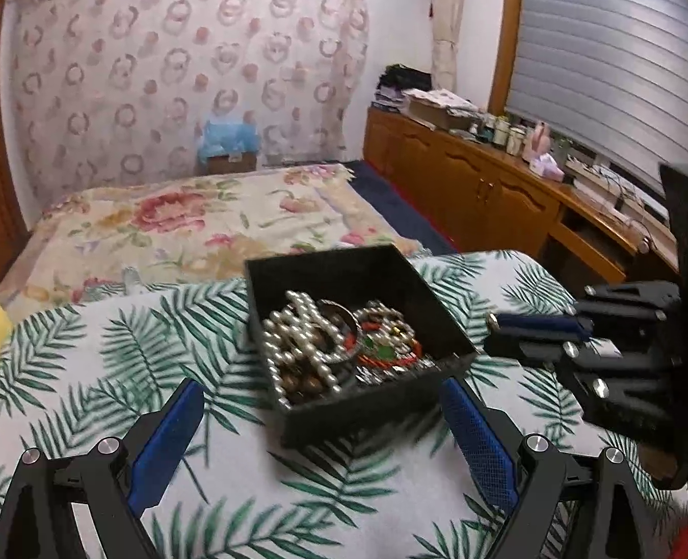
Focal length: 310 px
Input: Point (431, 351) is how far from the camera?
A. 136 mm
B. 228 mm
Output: B
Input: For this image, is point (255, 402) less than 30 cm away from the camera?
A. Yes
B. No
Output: A
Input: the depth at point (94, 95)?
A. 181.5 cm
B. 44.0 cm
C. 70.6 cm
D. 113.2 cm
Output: D
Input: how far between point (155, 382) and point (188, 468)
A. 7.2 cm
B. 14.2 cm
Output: A
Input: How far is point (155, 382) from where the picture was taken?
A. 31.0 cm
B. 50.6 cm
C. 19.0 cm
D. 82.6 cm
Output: C
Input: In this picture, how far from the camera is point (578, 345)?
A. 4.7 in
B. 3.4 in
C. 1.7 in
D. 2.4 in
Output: A
